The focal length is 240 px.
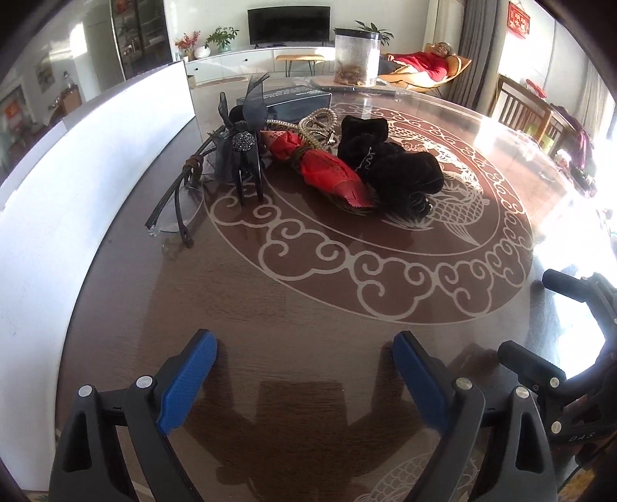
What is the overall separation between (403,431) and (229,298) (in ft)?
0.395

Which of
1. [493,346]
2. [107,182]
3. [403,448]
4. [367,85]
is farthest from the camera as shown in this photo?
[367,85]

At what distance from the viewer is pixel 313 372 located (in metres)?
0.111

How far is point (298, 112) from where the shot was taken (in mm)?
234

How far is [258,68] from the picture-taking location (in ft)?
6.223

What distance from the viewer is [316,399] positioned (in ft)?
0.340

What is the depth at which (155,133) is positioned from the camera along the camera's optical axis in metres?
0.205

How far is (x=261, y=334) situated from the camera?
0.396 ft

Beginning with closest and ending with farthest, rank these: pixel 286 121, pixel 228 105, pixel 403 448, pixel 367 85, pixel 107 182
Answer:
pixel 403 448 → pixel 107 182 → pixel 286 121 → pixel 228 105 → pixel 367 85

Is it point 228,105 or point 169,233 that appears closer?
point 169,233

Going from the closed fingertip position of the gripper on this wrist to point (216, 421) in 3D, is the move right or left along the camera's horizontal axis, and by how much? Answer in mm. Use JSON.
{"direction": "left", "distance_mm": 43}

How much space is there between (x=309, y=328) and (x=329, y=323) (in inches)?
0.44

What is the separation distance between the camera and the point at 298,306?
0.130m

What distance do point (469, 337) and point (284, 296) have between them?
117 mm

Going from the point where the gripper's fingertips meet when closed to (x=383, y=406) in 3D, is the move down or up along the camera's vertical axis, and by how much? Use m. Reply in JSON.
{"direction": "down", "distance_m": 0.034}

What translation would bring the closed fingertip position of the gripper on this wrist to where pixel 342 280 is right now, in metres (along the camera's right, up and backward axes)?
(0.024, 0.028, -0.008)

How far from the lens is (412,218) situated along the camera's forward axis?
16.6cm

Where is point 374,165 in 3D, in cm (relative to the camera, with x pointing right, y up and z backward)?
(5.0, 7.2, -15.1)

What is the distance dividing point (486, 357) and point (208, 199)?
23.2 cm

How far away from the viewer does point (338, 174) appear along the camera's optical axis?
0.148m

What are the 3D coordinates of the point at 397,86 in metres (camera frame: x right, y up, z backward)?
(0.713, 1.361, -1.294)

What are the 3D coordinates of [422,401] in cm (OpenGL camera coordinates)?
(4.5, -5.1, -7.2)

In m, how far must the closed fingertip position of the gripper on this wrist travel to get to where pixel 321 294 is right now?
0.023

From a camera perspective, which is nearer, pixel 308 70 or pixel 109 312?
pixel 109 312

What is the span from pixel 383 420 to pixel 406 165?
148 mm

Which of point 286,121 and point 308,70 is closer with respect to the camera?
point 286,121

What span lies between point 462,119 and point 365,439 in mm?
543
